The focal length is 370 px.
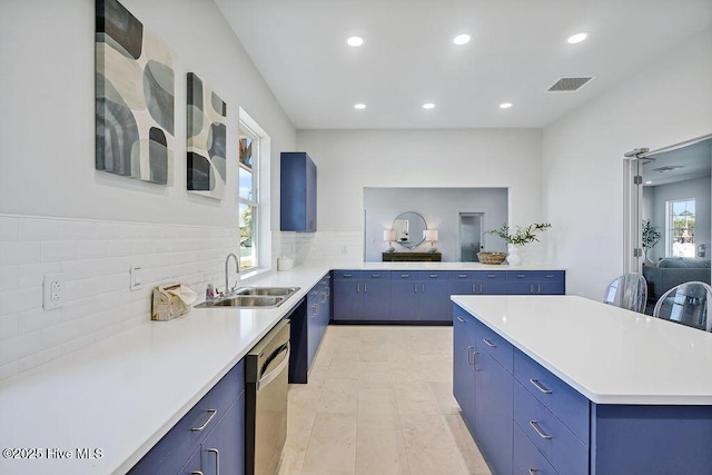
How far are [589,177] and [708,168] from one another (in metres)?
1.59

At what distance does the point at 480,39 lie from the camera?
10.3 feet

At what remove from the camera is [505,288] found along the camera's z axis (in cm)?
517

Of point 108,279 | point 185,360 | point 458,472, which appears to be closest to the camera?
point 185,360

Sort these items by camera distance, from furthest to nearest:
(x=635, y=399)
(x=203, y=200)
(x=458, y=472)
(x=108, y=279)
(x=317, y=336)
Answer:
(x=317, y=336) → (x=203, y=200) → (x=458, y=472) → (x=108, y=279) → (x=635, y=399)

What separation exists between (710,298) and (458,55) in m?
2.63

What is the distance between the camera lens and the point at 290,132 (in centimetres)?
540

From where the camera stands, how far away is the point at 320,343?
4.35m

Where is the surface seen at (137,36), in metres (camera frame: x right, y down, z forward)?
(-1.02, -0.94, 1.73)

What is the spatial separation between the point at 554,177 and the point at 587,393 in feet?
16.5

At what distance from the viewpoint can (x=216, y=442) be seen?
1240 mm

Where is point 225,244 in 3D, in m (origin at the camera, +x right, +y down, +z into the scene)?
(-1.03, 0.05, 2.93)

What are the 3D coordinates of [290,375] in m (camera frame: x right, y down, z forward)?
(-0.56, 1.19, 3.22)

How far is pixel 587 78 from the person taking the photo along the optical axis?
3.88 metres

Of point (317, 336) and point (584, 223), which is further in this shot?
point (584, 223)

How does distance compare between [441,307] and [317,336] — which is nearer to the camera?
[317,336]

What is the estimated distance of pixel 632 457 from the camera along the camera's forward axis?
1.11 m

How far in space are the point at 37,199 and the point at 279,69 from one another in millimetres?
2950

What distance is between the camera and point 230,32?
3.01m

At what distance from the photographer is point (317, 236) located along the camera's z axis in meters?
5.77

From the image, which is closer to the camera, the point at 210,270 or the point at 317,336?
the point at 210,270

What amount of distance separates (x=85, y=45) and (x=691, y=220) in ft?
14.3

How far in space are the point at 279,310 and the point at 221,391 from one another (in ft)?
2.77
